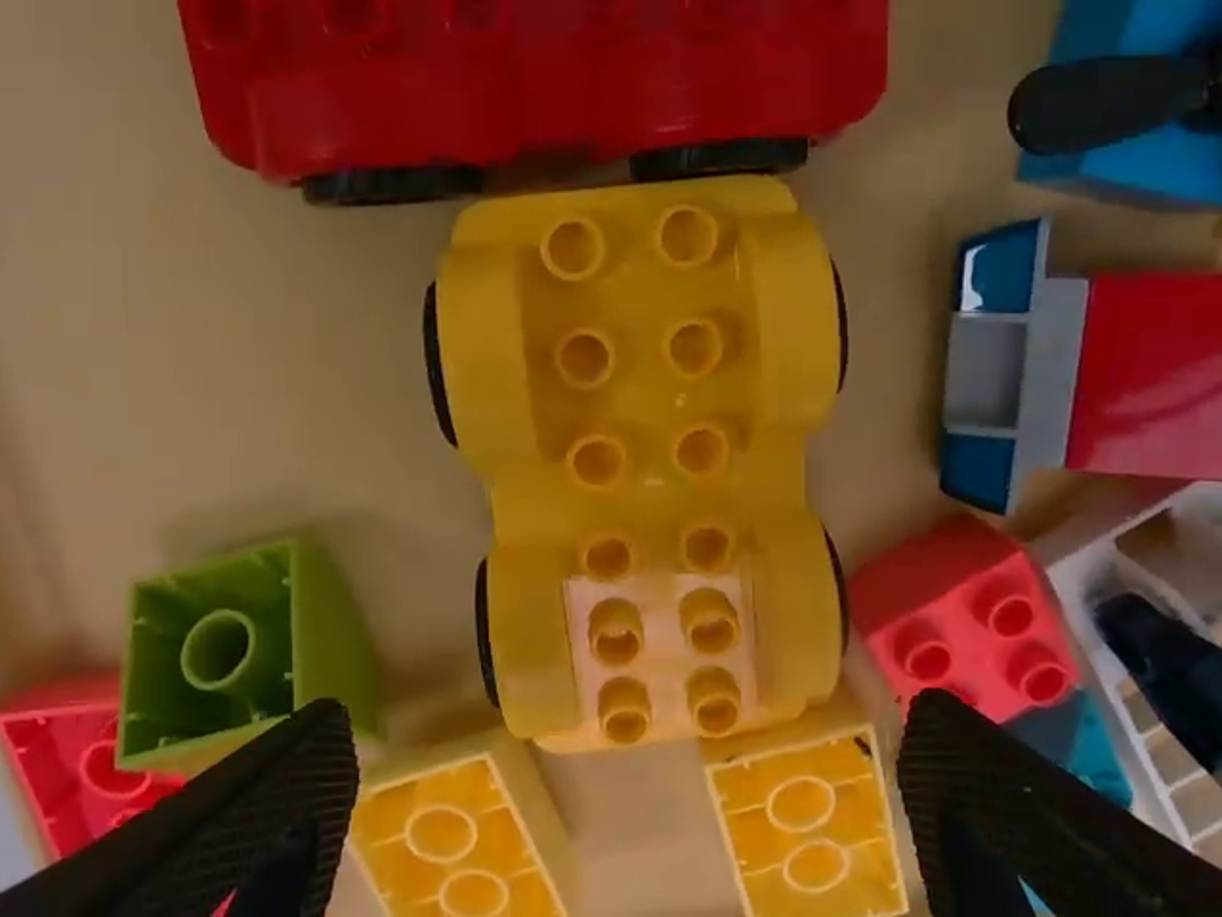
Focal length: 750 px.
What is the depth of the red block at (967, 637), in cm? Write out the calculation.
Actual span ≈ 3.7 cm
Edges: (917, 539), (1010, 719)
Span in the image = √((1010 − 917)² + (719 − 539)²) = 203 px
Distance from the camera = focal length × actual span / span in the image = 750 × 3.7 / 203 = 13.7 cm
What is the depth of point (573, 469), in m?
0.12
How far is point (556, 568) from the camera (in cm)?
12.1
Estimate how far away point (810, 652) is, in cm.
12.0
